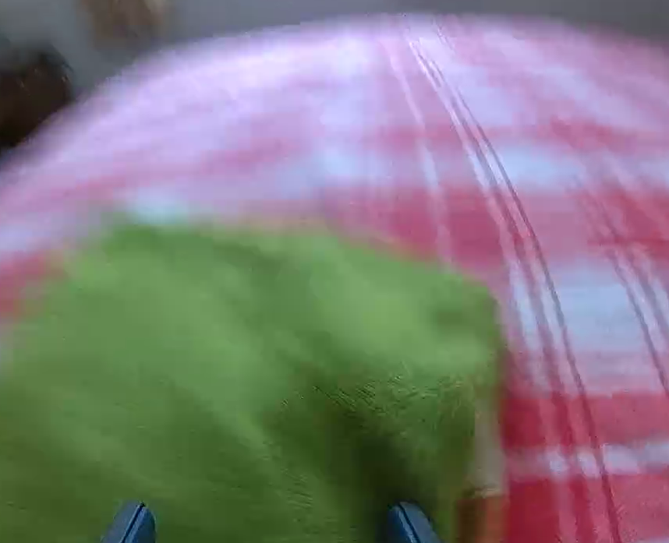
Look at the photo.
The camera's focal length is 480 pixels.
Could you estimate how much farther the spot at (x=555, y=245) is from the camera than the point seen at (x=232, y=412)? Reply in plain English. With the point seen at (x=232, y=412) set to zero depth, the spot at (x=555, y=245) sits at 12.8 cm.
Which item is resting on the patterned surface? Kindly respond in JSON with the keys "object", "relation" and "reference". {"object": "green cloth-like item", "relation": "on", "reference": "red and white checked surface"}
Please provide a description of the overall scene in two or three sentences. The photo is a motion-blurred view of a bright green, soft-looking item lying on a surface with a red, pink and white checked pattern. The tips of two dark gripper fingers are visible at the bottom edge. The background beyond the surface is grey and indistinct, with a dark shape at the upper left.
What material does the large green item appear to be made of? Soft fabric
